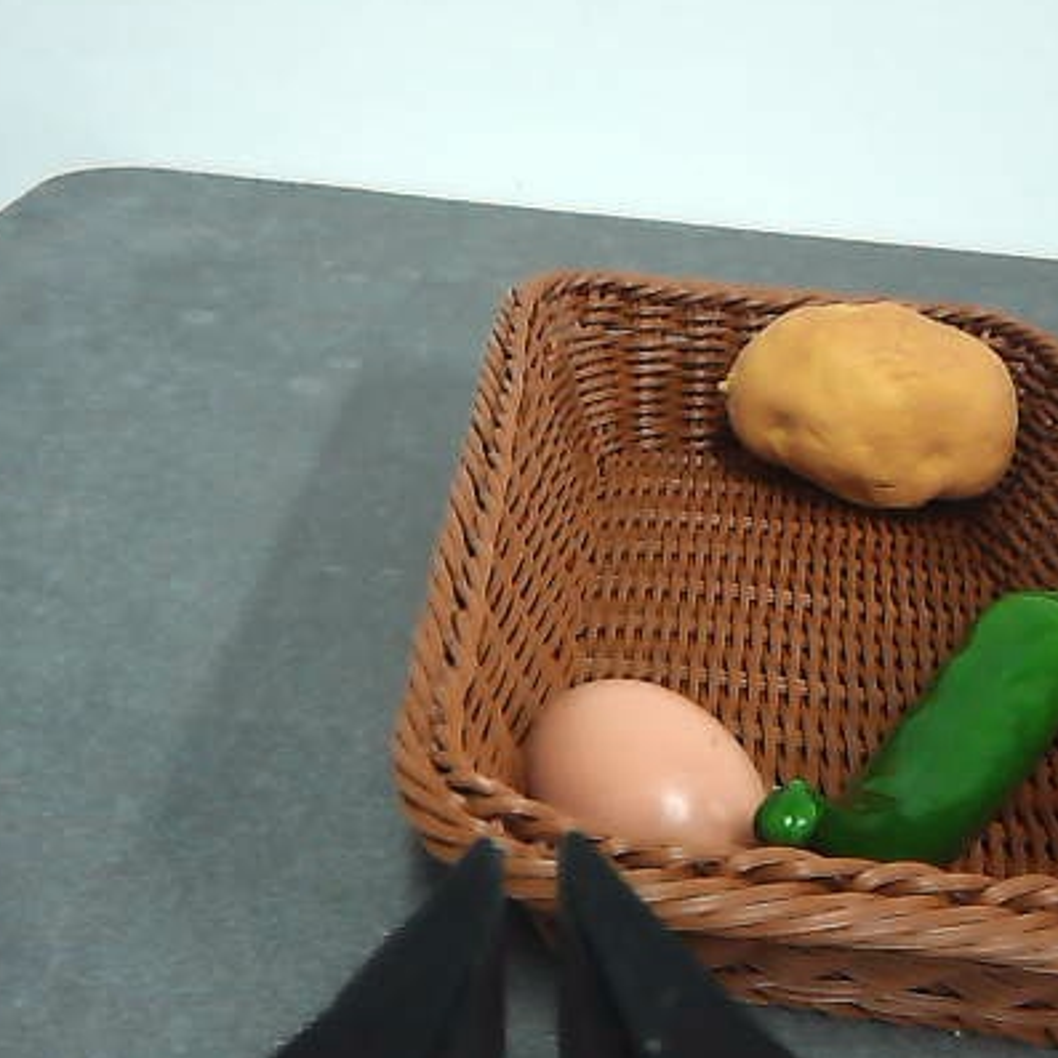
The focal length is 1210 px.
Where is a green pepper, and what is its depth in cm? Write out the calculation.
Position in the image: (968, 726)
Edges: (920, 697), (1008, 798)
Span in the image = sqrt((1008 - 920)^2 + (798 - 697)^2) = 134 px
Real span ≈ 2.9 cm
Distance = focal length * real span / span in the image = 1210 * 2.9 / 134 = 26.2 cm
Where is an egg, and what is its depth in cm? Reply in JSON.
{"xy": [640, 763], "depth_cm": 24.1}
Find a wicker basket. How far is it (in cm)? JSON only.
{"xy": [579, 518], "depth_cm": 37.7}
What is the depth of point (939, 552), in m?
0.395
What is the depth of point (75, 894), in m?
0.261
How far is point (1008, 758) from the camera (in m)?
0.272
